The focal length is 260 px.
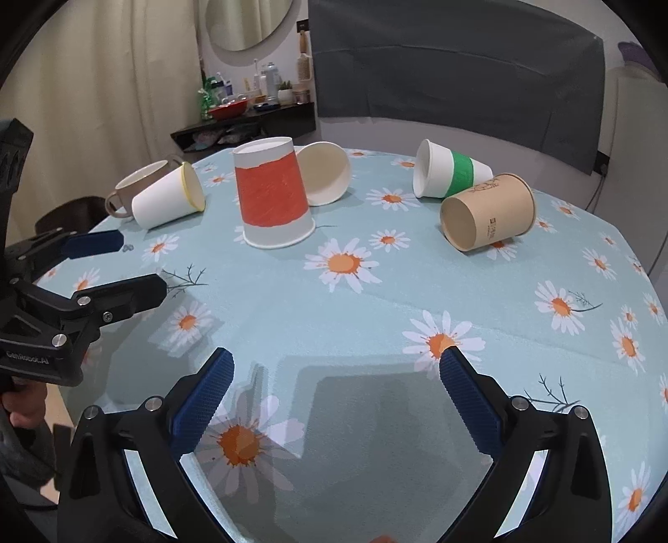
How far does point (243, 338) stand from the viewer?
0.160 m

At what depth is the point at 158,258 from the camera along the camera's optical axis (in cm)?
23.5

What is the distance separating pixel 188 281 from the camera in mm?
205

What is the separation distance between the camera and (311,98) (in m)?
0.900

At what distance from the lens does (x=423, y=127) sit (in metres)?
0.790

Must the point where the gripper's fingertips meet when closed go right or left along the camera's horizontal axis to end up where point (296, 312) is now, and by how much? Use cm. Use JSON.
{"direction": "left", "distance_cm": 2.6}

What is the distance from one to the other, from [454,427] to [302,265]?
16.4 centimetres

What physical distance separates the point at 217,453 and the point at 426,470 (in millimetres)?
108

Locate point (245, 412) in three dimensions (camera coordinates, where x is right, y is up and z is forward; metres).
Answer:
(-0.048, -0.074, 0.123)

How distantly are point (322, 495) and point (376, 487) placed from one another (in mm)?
26

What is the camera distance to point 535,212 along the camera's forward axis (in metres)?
0.187

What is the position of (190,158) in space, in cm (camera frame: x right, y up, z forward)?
(-72.7, 60.9, 106.3)

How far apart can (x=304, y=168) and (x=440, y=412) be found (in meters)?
0.260

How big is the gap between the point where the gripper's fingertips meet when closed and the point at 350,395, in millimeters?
29

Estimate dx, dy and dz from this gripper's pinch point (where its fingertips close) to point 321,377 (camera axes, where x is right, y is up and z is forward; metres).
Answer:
(-0.008, -0.020, 0.009)

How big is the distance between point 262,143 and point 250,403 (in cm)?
20.5

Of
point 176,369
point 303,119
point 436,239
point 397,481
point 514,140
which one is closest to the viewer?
point 397,481

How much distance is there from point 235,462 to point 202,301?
0.127m

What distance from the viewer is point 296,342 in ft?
0.515

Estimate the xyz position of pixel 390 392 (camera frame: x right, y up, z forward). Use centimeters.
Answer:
(3.2, -6.3, 12.9)

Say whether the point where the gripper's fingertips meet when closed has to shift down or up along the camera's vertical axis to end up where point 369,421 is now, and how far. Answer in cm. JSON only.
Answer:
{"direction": "down", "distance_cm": 3.8}

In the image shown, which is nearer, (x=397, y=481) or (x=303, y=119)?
(x=397, y=481)

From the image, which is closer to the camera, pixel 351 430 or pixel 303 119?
pixel 351 430

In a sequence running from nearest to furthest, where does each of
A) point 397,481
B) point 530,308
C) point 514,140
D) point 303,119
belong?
point 397,481
point 530,308
point 514,140
point 303,119

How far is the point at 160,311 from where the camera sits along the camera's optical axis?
17.9 centimetres

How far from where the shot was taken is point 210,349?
15.3 cm

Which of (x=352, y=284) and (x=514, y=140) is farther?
(x=514, y=140)
